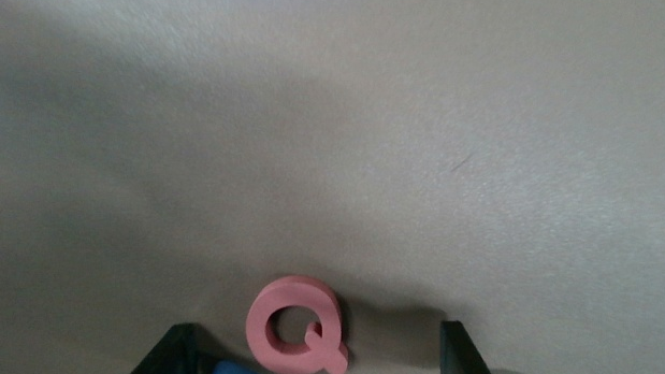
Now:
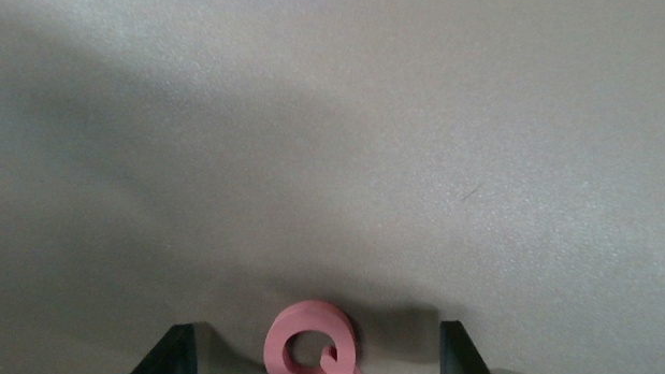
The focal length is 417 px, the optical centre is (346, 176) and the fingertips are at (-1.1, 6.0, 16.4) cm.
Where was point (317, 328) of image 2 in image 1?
[301, 304]
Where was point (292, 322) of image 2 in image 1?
[276, 297]
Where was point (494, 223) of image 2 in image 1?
[486, 194]
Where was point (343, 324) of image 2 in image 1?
[328, 299]
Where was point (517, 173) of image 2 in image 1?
[509, 142]
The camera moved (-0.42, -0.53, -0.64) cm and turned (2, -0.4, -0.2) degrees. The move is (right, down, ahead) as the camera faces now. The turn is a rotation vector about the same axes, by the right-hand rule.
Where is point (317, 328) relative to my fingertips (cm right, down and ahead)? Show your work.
Match in image 1: (301, 304)
Lens distortion: small
Without the rotation = (301, 304) rotated by (-2, 0.4, 0.2) degrees = (303, 320)
Parallax in x = 303 - 317 = -14 px
Pixels from centre = 303 - 346 = -43 px
Depth = (focal length · move right - pixels from centre · move ahead) / parallax = (417 · (-0.42) - (-43) · (-0.64)) / (-14) = (-175.14 - 27.52) / (-14) = -202.66 / (-14) = 14.5 cm
Right of the camera = (x - centre x) · depth / focal length = (317 - 346) · 14.5 / 417 = -1.0 cm
Down from the camera = (y - centre y) · depth / focal length = (328 - 176) · 14.5 / 417 = 5.3 cm
From the fingertips = (right, down, depth) - fingertips = (-1.0, 5.3, 14.5) - (-1.1, 6.0, 16.4) = (0.1, -0.7, -1.9) cm
If I closed now, would that point be between the fingertips? yes
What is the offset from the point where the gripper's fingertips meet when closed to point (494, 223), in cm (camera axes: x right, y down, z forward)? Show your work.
Match in image 1: (486, 194)
Lens distortion: small
Without the rotation = (486, 194) rotated by (-2, 0.4, 0.2) degrees = (489, 209)
Parallax in y = 209 - 223 = -14 px
Pixels from centre = 209 - 176 = 33 px
Depth = (focal length · move down - pixels from centre · move ahead) / parallax = (417 · (-0.53) - 33 · (-0.64)) / (-14) = (-221.01 - (-21.12)) / (-14) = -199.89 / (-14) = 14.3 cm
Right of the camera = (x - centre x) · depth / focal length = (494 - 346) · 14.3 / 417 = 5.1 cm
Down from the camera = (y - centre y) · depth / focal length = (223 - 176) · 14.3 / 417 = 1.6 cm
From the fingertips = (right, down, depth) - fingertips = (5.1, 1.6, 14.3) - (-1.1, 6.0, 16.4) = (6.2, -4.4, -2.1) cm
If I closed now, would that point be between the fingertips? no
